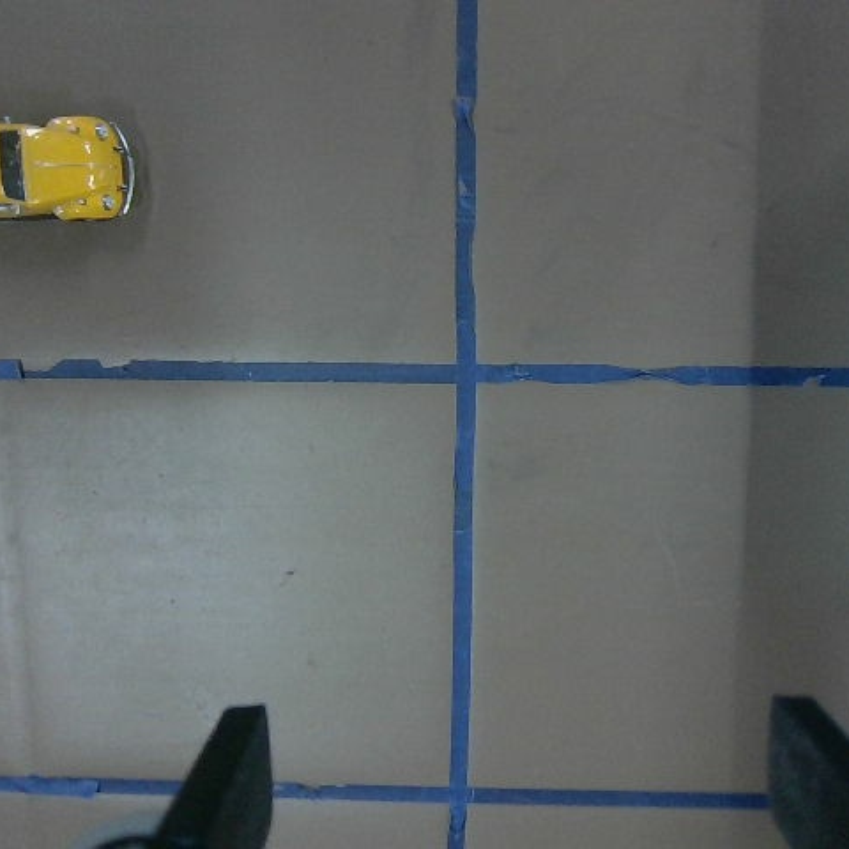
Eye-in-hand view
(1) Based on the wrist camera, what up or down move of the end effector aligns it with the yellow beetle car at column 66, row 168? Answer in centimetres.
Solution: 15.2 centimetres up
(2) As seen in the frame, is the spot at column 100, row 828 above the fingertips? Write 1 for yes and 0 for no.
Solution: 0
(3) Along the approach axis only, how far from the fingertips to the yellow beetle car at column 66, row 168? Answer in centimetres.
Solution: 24.2 centimetres
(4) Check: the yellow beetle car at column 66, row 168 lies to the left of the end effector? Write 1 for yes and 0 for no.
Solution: 1
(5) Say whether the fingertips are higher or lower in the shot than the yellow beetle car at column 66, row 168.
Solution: lower
